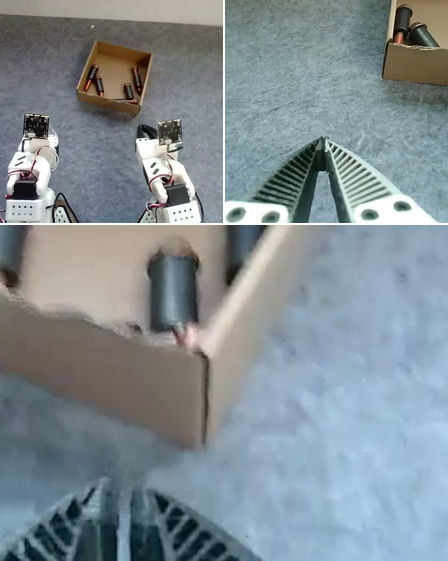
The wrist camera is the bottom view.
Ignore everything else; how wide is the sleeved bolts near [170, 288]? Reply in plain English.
Looks like 1.7 centimeters.
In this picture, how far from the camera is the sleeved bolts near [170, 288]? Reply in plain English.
Roughly 23.3 centimeters.
